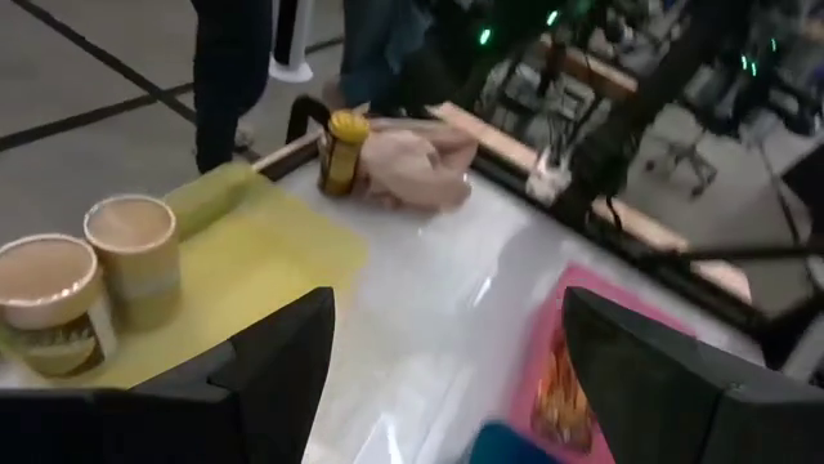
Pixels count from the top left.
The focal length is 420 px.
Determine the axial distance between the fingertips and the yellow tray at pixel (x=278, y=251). 34.3 cm
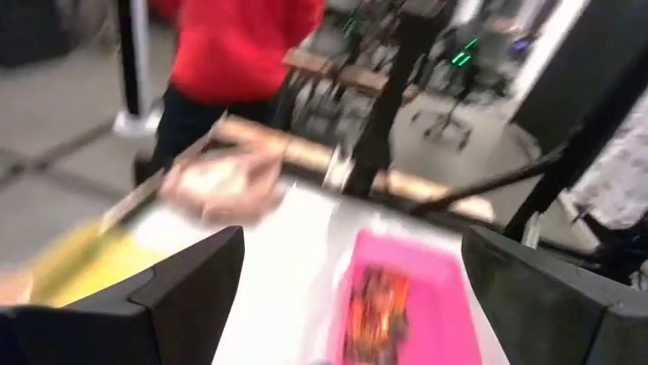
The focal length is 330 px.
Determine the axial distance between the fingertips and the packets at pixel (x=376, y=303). 32.3 cm
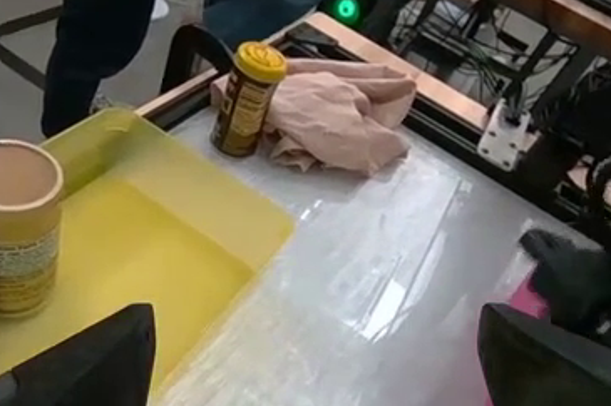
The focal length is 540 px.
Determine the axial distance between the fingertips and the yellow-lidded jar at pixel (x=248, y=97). 42.6 cm
